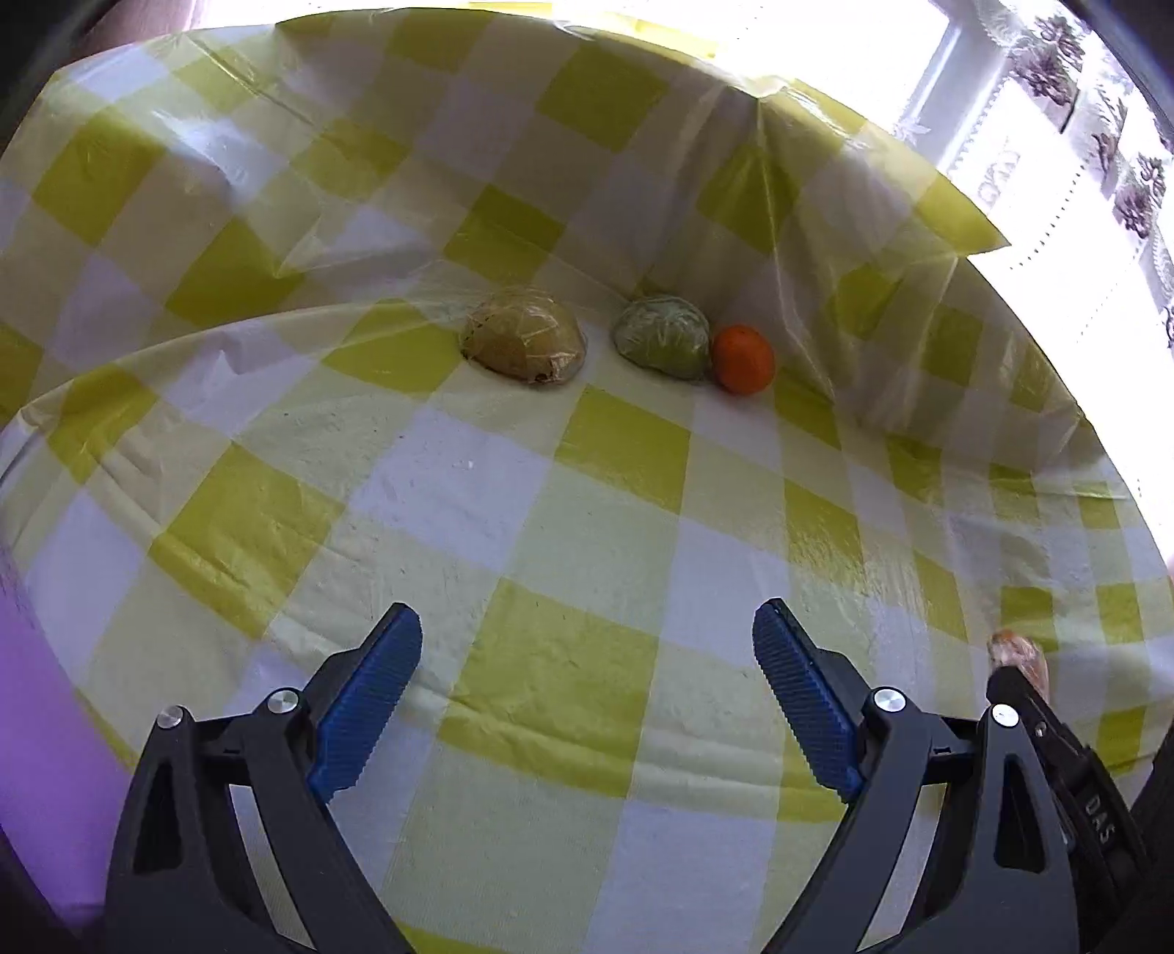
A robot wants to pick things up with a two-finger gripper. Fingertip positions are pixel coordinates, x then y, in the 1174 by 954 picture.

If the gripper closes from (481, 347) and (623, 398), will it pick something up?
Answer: No

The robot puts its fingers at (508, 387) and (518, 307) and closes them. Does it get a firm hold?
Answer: Yes

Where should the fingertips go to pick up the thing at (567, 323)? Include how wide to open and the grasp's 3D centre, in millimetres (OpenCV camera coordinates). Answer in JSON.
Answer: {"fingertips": [[456, 322], [592, 365]], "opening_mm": 71, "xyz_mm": [-32, -70, 210]}

